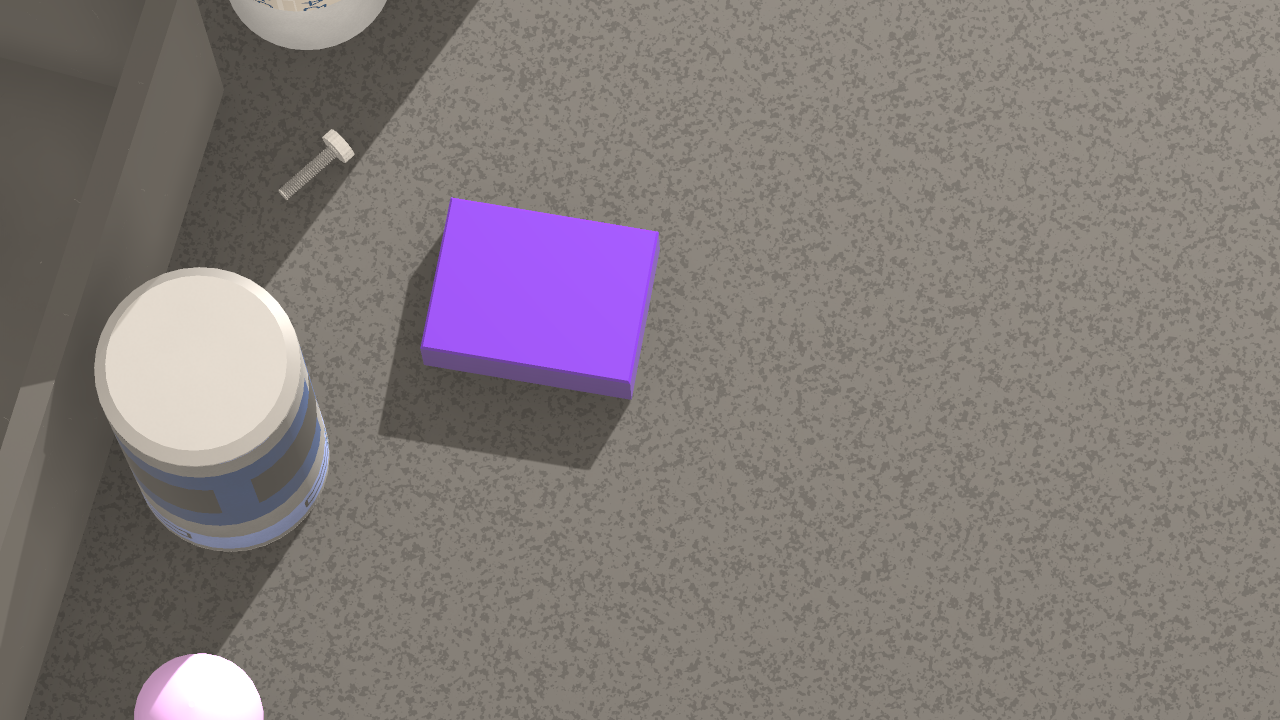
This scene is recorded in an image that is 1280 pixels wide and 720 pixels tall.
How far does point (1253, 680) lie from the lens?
170.6 centimetres

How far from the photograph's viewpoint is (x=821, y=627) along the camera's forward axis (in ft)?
5.624

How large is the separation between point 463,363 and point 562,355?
3.6 cm

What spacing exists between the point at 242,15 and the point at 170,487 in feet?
0.667

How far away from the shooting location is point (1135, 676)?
1.707 m

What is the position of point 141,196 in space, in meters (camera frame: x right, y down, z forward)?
(-0.165, -0.054, 1.678)

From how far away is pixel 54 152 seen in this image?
1763 millimetres

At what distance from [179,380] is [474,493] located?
0.150 metres

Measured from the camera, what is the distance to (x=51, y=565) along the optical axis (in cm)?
168.9

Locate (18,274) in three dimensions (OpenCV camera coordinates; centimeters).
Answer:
(-21.4, -2.9, 175.2)

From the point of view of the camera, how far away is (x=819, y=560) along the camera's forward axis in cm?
172.0

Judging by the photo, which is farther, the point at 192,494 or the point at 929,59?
the point at 929,59

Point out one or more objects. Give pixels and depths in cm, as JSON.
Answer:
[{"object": "box", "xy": [540, 298], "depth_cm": 172.6}]

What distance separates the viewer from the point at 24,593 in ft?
5.439

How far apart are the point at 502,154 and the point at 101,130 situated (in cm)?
14.0

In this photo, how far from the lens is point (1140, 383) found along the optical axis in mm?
1735

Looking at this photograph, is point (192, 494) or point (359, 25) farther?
point (359, 25)
